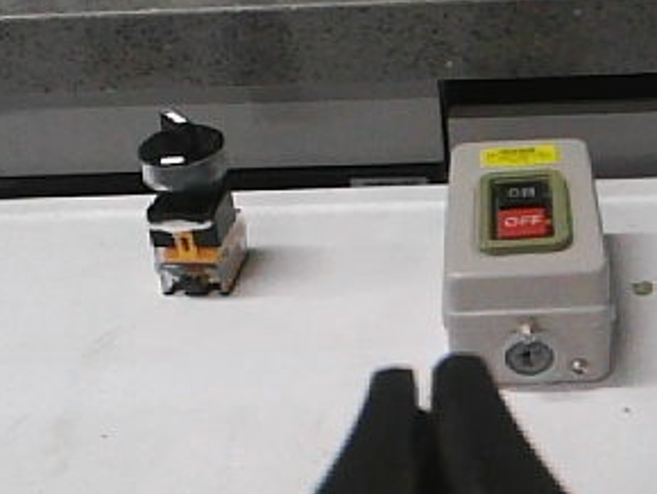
Of the surface at (141, 105) and the surface at (519, 363), the one in front from the camera's view is the surface at (519, 363).
Out of the surface at (420, 191) and the surface at (370, 479), the one further from the camera is the surface at (420, 191).
Behind the surface at (644, 254), at a greater camera distance, sits the surface at (37, 166), by 11.0 centimetres.
